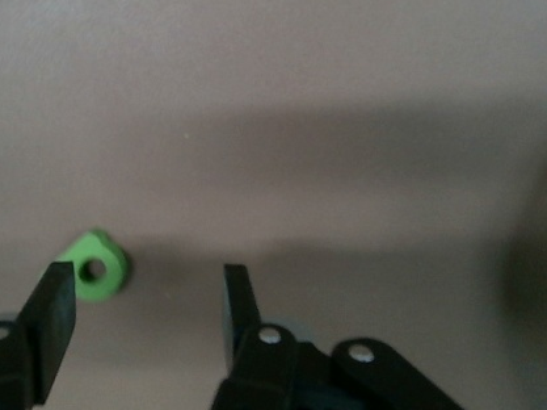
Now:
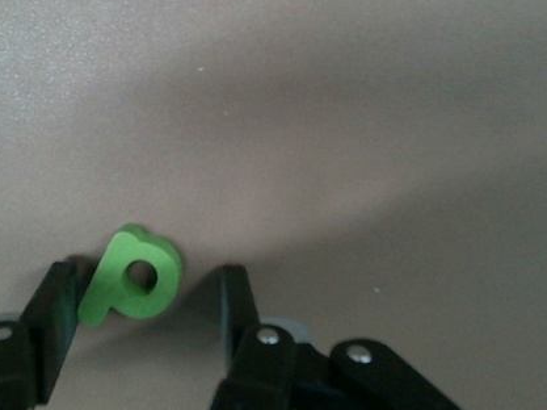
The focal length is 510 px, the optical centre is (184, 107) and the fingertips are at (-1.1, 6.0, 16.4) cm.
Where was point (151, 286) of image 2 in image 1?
[99, 278]
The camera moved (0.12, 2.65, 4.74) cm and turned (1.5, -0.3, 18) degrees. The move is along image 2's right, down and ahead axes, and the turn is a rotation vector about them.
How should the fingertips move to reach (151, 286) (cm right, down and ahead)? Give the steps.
In image 1: (99, 278)
Lens distortion: small
With the camera's turn undone = (99, 278) rotated by (-1.5, 0.3, -18) degrees = (160, 310)
Shift in y = 310 - 286 = 24 px
Pixels from centre = 310 - 107 = 203 px
Depth = (focal length · move down - pixels from centre · move ahead) / shift = (510 · 2.65 - 203 · 4.74) / 24 = (1351.5 - 962.22) / 24 = 389.28 / 24 = 16.2 cm
Right of the camera = (x - centre x) · depth / focal length = (151 - 184) · 16.2 / 510 = -1.0 cm
Down from the camera = (y - centre y) · depth / focal length = (286 - 107) · 16.2 / 510 = 5.7 cm
From the fingertips = (right, down, depth) - fingertips = (-1.0, 5.7, 16.2) - (-1.1, 6.0, 16.4) = (0.1, -0.3, -0.2) cm
Between the fingers? yes
